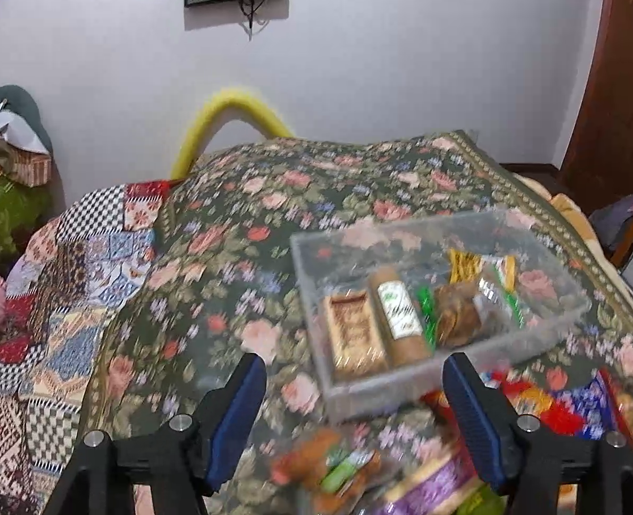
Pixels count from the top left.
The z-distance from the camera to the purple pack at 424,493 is 0.167 meters.
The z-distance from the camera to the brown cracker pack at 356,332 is 0.242 meters.
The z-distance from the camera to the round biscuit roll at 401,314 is 0.275 meters.
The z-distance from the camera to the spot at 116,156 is 1.214 meters.
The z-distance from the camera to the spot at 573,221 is 0.412 meters.
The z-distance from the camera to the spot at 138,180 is 1.317 meters.
